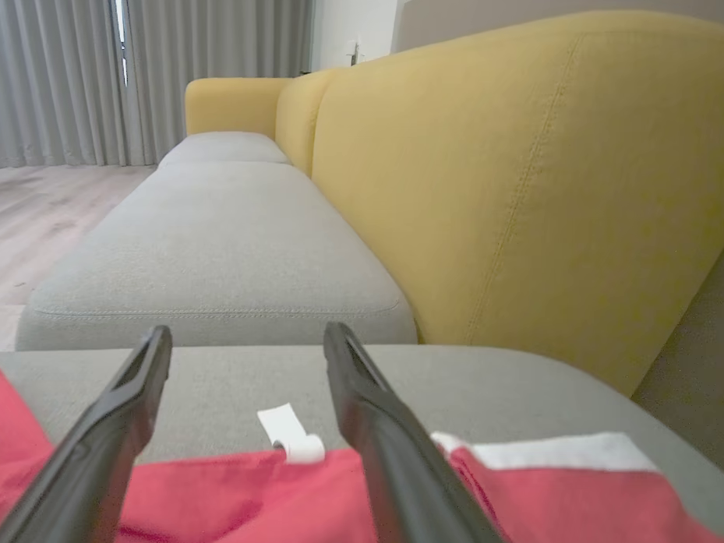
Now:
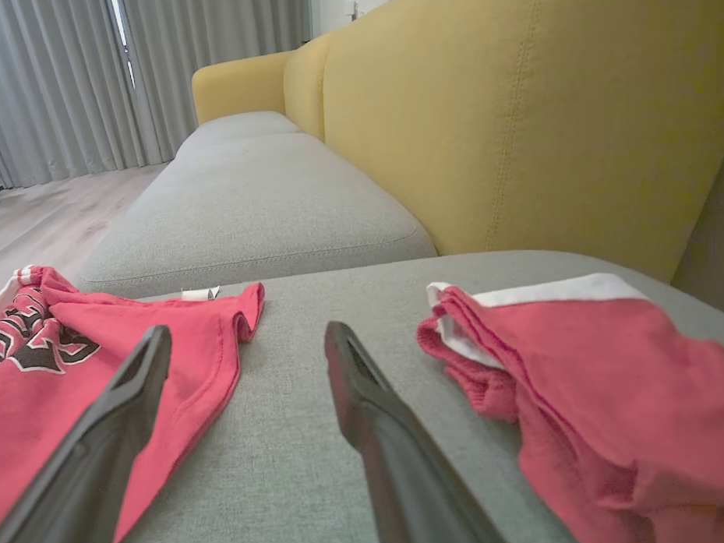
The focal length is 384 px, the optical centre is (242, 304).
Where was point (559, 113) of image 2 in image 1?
[561, 214]
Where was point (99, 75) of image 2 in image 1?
[91, 66]
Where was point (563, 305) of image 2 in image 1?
[574, 475]
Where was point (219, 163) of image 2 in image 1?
[202, 187]
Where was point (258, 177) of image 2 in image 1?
[241, 212]
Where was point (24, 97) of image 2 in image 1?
[8, 75]
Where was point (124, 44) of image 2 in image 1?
[121, 40]
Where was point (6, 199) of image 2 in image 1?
out of view
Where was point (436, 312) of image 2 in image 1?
hidden
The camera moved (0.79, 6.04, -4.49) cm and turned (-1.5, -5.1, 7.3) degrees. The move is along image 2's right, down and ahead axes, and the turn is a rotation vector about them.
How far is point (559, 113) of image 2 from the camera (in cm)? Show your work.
In image 1: (561, 214)
Lens distortion: too large to triangulate
Depth ≈ 40.4 cm
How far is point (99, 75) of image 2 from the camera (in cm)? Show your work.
In image 1: (91, 66)
Lens distortion: small
Corrected for the turn = (91, 66) rotated by (1.5, 5.1, -7.3) degrees = (98, 79)
Disparity in y = 79 − 75 = 4 px, too small to triangulate
Depth ≈ 316.8 cm
